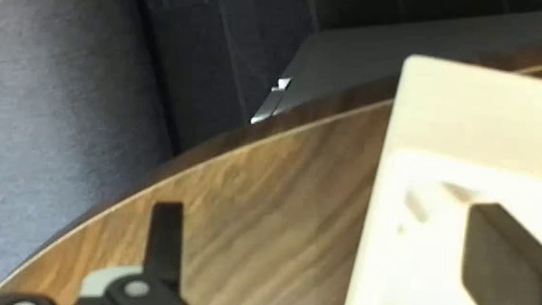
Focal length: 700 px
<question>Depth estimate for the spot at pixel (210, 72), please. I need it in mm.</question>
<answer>1355</answer>
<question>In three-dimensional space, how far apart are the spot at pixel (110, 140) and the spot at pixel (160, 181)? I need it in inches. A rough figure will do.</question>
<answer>36</answer>
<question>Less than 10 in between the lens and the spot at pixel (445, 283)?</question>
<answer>yes</answer>
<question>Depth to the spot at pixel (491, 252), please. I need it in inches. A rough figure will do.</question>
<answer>6</answer>
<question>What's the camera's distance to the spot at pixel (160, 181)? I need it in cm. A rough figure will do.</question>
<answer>22</answer>
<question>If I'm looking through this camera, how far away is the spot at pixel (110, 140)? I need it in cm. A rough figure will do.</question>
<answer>112</answer>
